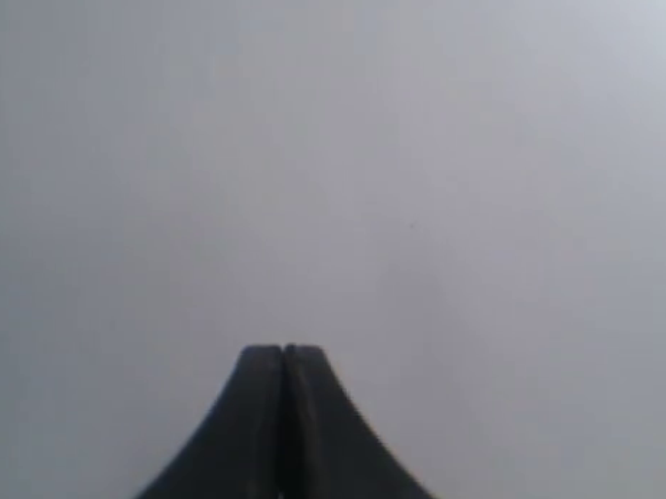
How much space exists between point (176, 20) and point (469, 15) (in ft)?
1.115

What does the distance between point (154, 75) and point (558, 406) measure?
24.31 inches

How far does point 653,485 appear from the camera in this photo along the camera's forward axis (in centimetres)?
95.3

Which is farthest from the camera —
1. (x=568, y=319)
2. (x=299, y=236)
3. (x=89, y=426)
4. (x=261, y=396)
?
(x=568, y=319)

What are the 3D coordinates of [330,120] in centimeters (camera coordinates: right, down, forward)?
(-0.3, -14.3, 77.7)

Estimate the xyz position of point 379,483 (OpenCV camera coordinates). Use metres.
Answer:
(0.005, 0.025, 0.079)

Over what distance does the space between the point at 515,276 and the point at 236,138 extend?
0.376 m

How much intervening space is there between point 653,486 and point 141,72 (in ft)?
2.638

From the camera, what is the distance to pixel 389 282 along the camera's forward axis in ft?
2.678

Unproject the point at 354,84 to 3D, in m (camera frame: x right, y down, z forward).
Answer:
(0.024, -0.184, 0.783)

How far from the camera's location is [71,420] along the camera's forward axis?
0.705 m

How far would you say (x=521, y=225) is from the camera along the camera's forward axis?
0.867m

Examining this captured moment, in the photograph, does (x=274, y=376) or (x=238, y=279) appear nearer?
(x=274, y=376)

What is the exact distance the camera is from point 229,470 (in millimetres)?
79

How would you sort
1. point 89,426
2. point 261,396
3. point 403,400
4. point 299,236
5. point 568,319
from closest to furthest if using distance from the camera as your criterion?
point 261,396
point 89,426
point 299,236
point 403,400
point 568,319

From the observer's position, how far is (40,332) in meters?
0.690

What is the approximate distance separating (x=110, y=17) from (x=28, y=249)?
0.245 meters

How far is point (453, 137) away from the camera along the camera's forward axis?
82.6 cm

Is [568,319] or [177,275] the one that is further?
[568,319]

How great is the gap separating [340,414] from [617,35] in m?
0.910

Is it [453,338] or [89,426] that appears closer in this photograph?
[89,426]

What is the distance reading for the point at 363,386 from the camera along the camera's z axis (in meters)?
0.813

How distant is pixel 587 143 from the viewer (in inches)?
34.76
